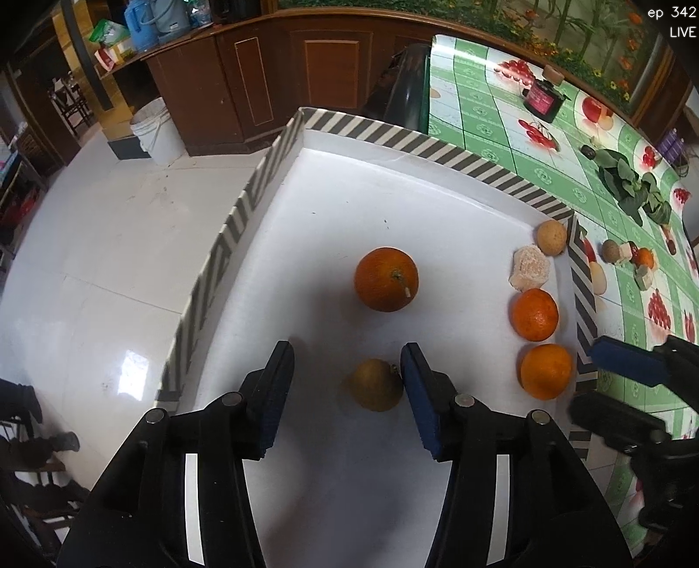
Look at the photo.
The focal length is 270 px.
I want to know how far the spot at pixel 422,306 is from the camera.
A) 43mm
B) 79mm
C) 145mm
C
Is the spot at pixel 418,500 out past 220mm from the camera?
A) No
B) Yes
A
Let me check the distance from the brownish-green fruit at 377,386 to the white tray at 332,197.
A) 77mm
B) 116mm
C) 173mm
B
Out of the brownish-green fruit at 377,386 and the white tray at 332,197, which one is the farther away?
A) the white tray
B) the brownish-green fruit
A
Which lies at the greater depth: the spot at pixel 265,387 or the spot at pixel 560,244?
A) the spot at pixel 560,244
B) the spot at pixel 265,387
A
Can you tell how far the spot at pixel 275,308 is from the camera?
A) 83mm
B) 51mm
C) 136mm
C
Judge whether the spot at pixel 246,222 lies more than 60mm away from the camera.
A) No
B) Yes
B
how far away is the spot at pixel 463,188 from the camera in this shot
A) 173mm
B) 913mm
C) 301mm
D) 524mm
A
